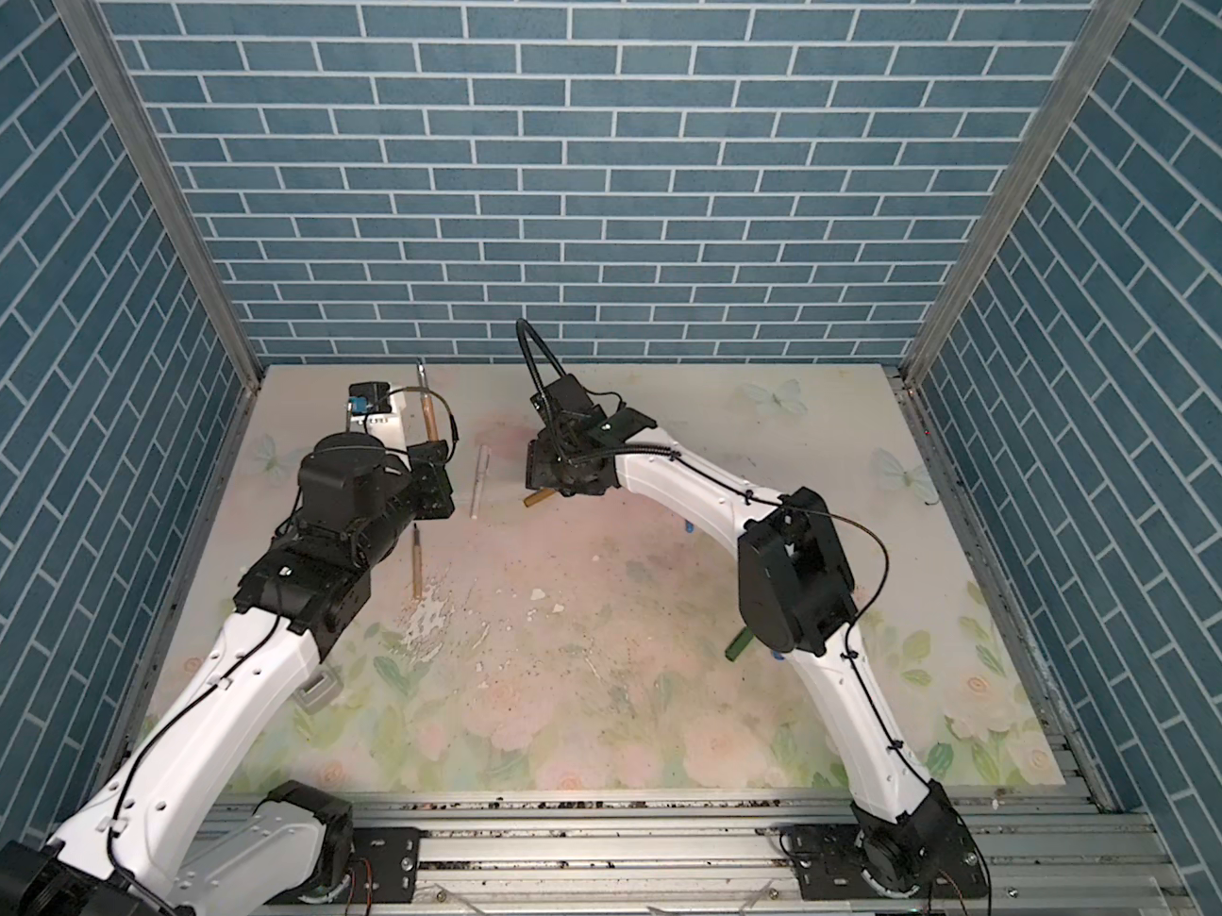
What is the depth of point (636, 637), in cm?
92.4
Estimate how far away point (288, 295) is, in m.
1.154
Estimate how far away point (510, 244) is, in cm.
106.1
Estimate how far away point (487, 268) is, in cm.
111.5
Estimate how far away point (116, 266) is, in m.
0.896
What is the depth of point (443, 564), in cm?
99.1
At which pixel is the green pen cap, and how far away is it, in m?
(736, 646), 0.911 m
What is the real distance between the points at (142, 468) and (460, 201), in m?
0.576
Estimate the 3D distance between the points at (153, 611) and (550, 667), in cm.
57.0
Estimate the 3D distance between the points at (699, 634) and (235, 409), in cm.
88.2
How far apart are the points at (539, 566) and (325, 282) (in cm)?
57.6
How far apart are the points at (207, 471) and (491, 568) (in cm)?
51.8
